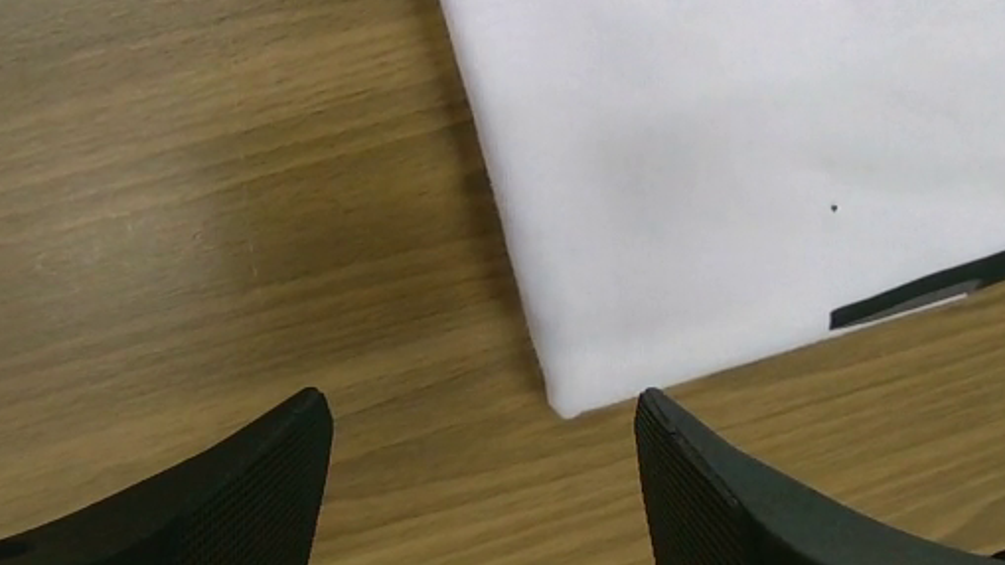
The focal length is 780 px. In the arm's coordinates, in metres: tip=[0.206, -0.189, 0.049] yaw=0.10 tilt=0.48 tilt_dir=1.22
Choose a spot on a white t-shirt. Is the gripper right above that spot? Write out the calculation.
White t-shirt: at (792, 72)
Spot straight below the gripper: (447, 319)
Gap right in the image ~ 0.076 m
Gap up in the image ~ 0.056 m
Image right, in the arm's axes = (cos(yaw), sin(yaw)) = (cos(0.10), sin(0.10)) = (0.995, 0.100)
Image up, in the arm's axes = (-sin(yaw), cos(yaw)) = (-0.100, 0.995)
Move = gap right * image right + gap up * image up = 0.076 * (0.995, 0.100) + 0.056 * (-0.100, 0.995) = (0.070, 0.063) m
New position = tip + move = (0.206, -0.189) + (0.070, 0.063) = (0.276, -0.126) m
Length of the move = sqrt(0.070**2 + 0.063**2) = 0.094 m
Lined up (within 0.02 m)? 0.094 >= 0.02, so no
